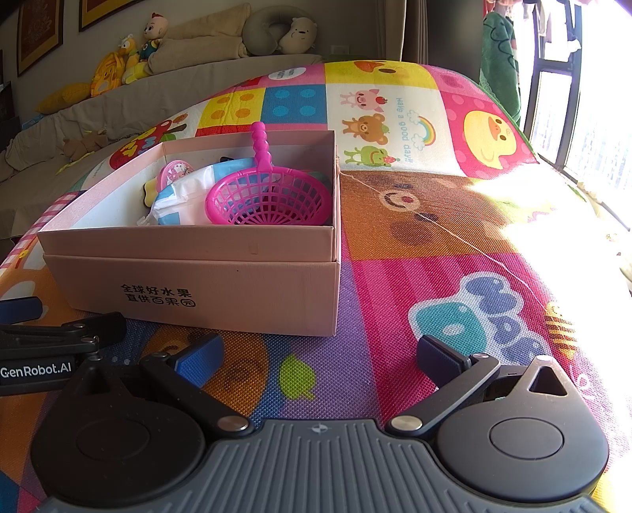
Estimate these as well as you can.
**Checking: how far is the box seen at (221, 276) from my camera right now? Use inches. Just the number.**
5.3

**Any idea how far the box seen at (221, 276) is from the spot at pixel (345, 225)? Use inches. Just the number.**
5.6

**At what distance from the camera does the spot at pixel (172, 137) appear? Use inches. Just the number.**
15.1

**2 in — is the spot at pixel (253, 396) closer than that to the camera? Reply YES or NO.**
NO.

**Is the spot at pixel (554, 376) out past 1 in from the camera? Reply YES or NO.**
YES.

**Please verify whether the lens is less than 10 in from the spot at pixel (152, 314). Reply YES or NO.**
YES.

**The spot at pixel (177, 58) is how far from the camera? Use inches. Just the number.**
36.2

